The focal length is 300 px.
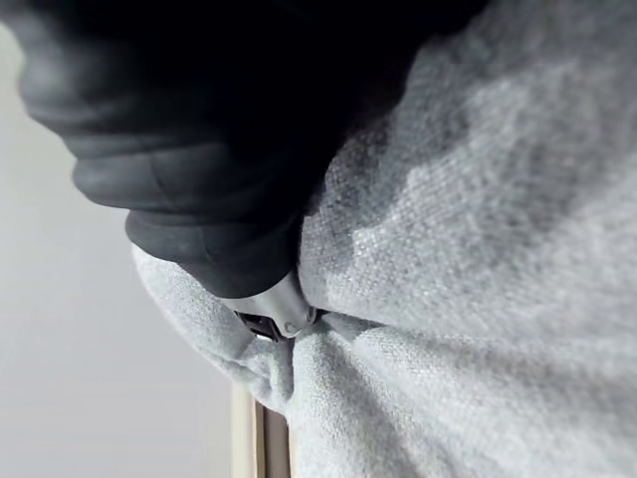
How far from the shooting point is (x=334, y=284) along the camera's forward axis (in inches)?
2.82

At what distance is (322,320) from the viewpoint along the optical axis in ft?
0.347

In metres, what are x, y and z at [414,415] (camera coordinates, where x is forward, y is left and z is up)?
(0.077, -0.027, -0.042)

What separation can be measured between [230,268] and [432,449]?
0.066m

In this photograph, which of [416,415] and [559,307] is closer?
[559,307]

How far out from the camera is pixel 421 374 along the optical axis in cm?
7.0

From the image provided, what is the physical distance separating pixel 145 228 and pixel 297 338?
2.57 inches

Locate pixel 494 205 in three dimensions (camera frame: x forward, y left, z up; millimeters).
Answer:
(50, -31, 8)

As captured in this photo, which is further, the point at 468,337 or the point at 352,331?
the point at 352,331

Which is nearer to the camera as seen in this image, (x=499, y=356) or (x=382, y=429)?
(x=499, y=356)

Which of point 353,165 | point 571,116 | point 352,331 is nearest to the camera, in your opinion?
point 571,116

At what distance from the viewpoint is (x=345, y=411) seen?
86 millimetres

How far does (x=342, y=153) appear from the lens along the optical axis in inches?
2.56

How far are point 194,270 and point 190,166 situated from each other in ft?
0.091

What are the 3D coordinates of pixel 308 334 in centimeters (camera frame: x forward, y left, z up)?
(10.7, 0.1, -3.0)

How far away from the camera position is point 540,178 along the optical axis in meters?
0.046

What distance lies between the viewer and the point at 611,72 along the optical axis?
38 millimetres

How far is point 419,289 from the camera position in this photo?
63 millimetres

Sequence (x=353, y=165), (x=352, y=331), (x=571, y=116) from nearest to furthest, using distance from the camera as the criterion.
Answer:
(x=571, y=116)
(x=353, y=165)
(x=352, y=331)

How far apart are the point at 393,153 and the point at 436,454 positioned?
72mm

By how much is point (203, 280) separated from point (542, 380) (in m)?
0.074

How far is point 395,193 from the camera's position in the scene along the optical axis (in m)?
0.060
